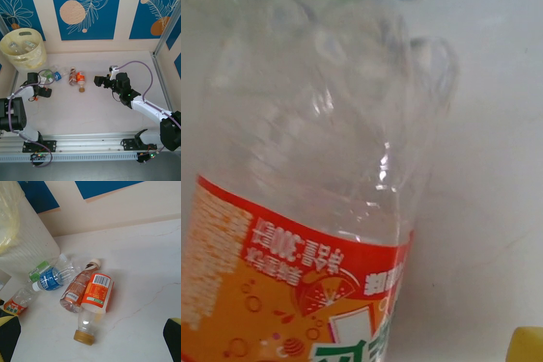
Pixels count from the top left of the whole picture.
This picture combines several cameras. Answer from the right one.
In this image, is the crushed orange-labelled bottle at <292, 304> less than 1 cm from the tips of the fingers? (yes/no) No
